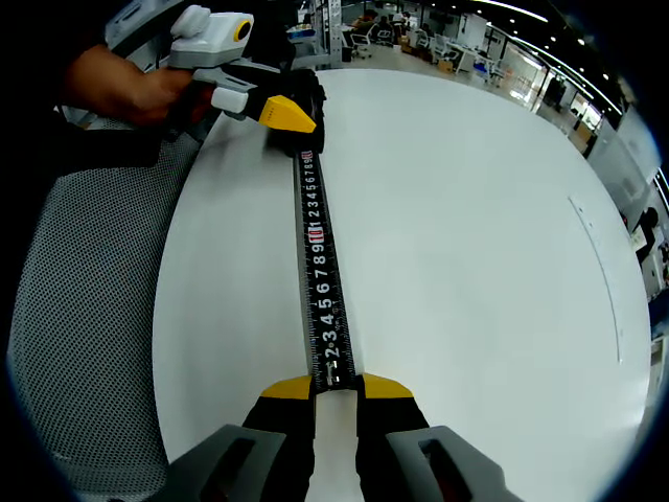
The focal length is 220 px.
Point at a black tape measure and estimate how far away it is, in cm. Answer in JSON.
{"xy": [332, 368], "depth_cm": 10.7}
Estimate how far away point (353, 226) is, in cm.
17.1
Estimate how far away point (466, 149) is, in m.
0.22
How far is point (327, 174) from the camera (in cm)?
19.6
